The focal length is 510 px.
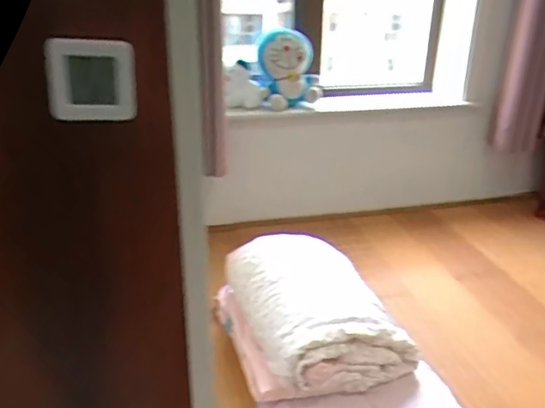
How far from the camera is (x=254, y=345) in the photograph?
4.076 feet

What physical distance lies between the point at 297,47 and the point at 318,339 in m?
1.83

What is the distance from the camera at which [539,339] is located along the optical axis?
1.53m

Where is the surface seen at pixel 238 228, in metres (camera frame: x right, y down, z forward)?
(-0.130, 0.092, 1.947)

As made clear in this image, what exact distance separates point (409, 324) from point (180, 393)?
1173 millimetres

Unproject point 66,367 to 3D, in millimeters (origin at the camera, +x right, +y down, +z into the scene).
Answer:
(-165, 131, 406)

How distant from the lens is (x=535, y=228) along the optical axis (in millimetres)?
2267

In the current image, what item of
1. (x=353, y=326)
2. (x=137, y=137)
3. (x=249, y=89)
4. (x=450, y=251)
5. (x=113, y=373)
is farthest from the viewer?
(x=249, y=89)

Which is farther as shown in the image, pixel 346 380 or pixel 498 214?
pixel 498 214

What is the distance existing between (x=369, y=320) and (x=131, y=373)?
0.81m

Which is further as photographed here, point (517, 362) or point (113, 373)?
point (517, 362)

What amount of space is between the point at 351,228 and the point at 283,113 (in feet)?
1.97

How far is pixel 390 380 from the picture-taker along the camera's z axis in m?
1.16

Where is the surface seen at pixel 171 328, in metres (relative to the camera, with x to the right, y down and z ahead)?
(-0.081, 0.100, 0.406)

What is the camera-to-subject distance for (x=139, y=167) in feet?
1.17

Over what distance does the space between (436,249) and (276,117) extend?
917 mm

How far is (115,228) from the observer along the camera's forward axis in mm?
373

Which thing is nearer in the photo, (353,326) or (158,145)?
(158,145)

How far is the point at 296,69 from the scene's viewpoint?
8.511 ft

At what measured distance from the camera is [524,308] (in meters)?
1.70

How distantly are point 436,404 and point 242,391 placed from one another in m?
0.46

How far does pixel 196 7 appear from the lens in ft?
6.04

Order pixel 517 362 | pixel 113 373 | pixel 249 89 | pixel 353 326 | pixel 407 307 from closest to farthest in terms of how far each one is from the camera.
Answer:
pixel 113 373
pixel 353 326
pixel 517 362
pixel 407 307
pixel 249 89
